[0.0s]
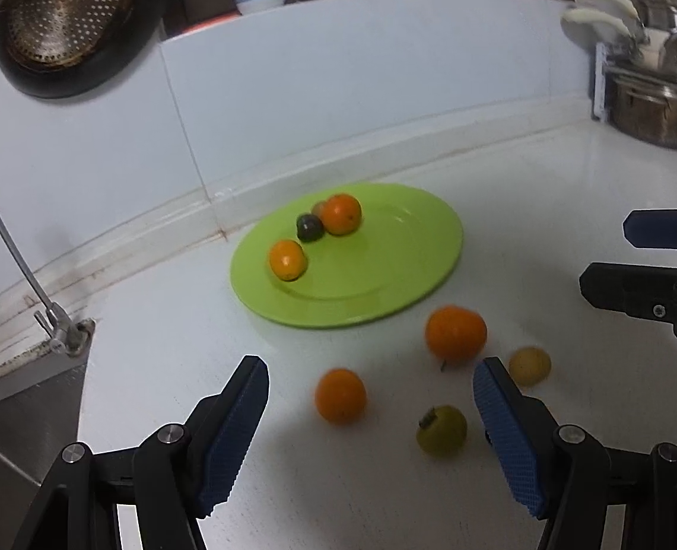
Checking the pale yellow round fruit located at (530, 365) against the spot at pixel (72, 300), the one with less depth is the pale yellow round fruit located at (530, 365).
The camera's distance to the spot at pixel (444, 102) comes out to 461mm.
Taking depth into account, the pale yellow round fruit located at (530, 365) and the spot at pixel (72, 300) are 515mm apart.
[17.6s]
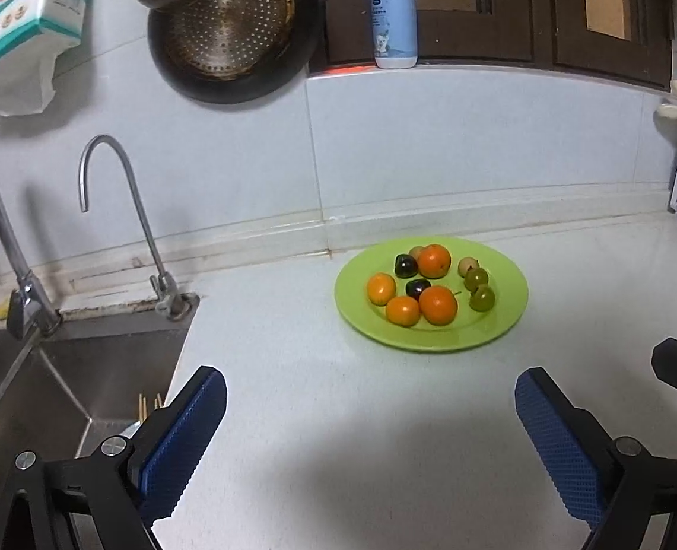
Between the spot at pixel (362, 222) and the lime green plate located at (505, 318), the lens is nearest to the lime green plate located at (505, 318).
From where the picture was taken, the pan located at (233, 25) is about 333mm away.
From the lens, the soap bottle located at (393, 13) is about 375mm away.
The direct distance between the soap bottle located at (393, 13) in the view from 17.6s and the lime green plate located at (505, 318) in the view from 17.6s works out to 394mm.
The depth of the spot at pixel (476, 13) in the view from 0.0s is 393mm.
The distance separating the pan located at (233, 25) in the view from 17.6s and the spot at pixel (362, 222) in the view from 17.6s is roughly 318mm.
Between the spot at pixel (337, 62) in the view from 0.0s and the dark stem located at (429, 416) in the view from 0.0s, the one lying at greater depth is the spot at pixel (337, 62) in the view from 0.0s.
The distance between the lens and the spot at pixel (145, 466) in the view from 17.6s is 67mm.
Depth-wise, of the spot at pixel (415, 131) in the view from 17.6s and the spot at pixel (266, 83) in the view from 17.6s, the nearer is the spot at pixel (266, 83) in the view from 17.6s.
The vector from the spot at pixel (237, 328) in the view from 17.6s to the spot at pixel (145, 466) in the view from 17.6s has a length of 348mm.
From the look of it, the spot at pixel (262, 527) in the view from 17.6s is 208mm from the camera.
